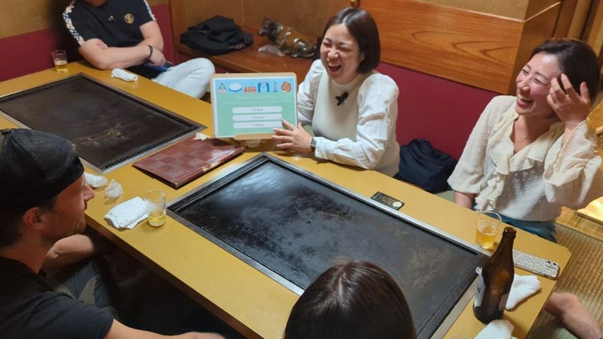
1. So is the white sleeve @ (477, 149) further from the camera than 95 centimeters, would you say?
Yes.
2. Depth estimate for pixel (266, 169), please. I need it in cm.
192
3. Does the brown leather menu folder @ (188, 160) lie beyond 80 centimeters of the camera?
Yes.
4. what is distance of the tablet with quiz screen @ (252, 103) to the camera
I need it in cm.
200
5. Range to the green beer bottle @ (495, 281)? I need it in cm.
146
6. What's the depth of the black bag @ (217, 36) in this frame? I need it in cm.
345
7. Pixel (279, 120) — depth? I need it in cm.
201
